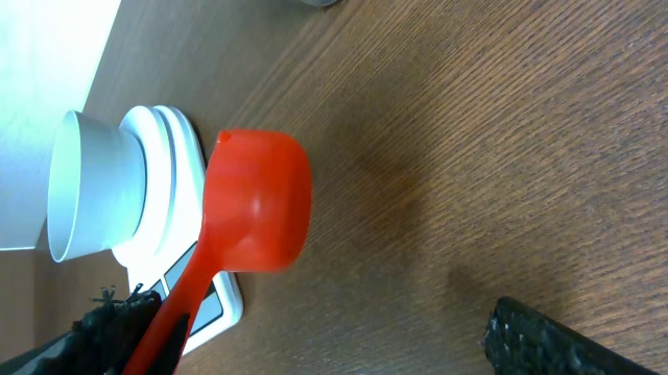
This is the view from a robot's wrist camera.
How far is the scale at column 153, row 254 laterally from where the fingertips are?
A: right by 14.8 cm B: left by 14.8 cm
B
Along the approach axis only, how far from the fingertips to the scale at column 153, row 254?
A: 15.9 cm B: 54.3 cm C: 36.0 cm D: 23.9 cm
A
